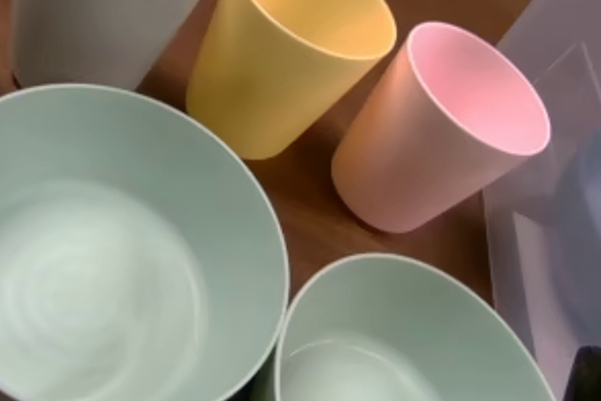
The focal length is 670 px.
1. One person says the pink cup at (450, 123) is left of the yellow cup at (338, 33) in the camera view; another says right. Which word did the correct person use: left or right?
right
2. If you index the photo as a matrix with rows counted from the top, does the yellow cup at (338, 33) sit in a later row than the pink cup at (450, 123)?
no
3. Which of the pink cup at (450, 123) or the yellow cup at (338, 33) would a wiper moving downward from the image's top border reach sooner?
the yellow cup
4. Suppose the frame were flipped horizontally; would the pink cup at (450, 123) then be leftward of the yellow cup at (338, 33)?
yes
